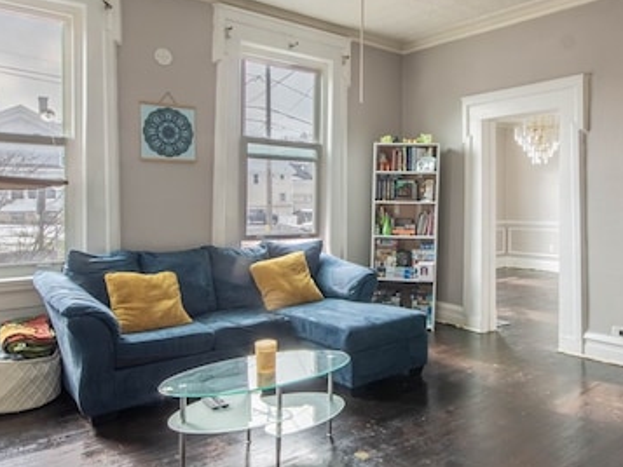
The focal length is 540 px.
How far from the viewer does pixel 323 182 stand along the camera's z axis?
16.8 feet

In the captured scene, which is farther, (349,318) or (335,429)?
(349,318)

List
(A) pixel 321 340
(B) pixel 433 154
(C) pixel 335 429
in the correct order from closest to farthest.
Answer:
(C) pixel 335 429 → (A) pixel 321 340 → (B) pixel 433 154

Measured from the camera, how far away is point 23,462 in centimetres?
276

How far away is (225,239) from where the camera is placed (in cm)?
454

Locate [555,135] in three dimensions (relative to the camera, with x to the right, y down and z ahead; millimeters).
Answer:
(3684, -1486, 7695)

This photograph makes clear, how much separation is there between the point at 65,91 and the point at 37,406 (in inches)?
81.1

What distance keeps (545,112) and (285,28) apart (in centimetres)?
235

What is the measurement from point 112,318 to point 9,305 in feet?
3.37

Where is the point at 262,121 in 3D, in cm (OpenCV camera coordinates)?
(-41, -99, 479)

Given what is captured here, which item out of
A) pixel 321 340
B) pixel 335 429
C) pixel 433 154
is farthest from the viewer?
pixel 433 154

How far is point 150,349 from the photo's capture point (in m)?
3.29

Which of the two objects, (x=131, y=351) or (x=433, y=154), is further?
(x=433, y=154)

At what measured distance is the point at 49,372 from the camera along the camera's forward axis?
3.44 metres

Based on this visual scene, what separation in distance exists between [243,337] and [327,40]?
286cm

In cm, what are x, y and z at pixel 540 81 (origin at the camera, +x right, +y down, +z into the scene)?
(190, -127, 425)

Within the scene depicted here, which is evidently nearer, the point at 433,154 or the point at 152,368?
the point at 152,368

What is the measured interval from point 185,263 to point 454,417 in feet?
7.07

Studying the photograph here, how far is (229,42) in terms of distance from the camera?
14.6 feet

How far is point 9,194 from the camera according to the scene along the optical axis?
3823 mm

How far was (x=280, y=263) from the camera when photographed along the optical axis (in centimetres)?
426

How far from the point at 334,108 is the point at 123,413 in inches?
122

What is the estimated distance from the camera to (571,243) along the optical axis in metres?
4.04
